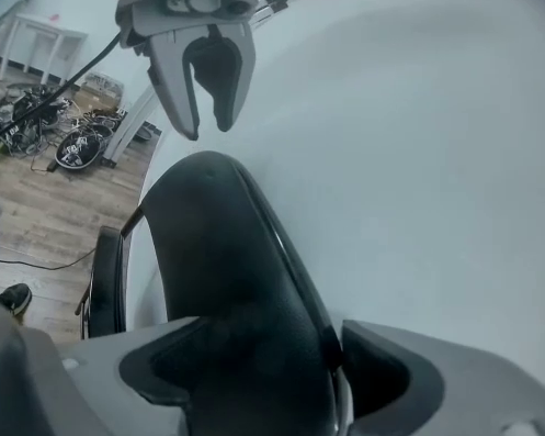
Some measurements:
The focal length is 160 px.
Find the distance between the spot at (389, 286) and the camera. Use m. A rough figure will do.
About 0.08 m.

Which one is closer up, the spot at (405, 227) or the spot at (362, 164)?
The spot at (405, 227).

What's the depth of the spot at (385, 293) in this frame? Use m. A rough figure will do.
About 0.08 m.

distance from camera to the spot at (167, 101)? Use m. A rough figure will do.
About 0.12 m.

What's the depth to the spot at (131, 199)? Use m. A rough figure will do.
About 1.05 m.

